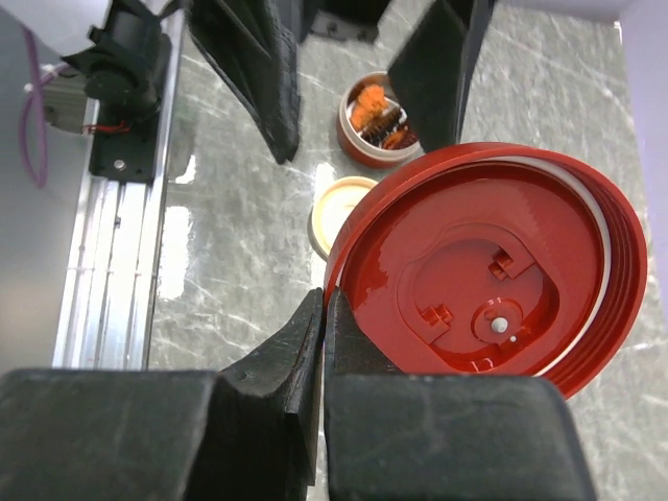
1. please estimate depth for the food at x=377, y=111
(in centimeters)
Its depth is about 52.9 centimeters.
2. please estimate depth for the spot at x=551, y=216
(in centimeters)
Its depth is about 14.4 centimeters.
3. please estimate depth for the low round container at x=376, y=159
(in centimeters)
Its depth is about 51.2 centimeters.
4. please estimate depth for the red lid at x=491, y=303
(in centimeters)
Its depth is about 16.0 centimeters.
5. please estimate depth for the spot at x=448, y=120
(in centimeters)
Its depth is about 20.1 centimeters.
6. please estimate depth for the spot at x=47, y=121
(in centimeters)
Its depth is about 47.6 centimeters.
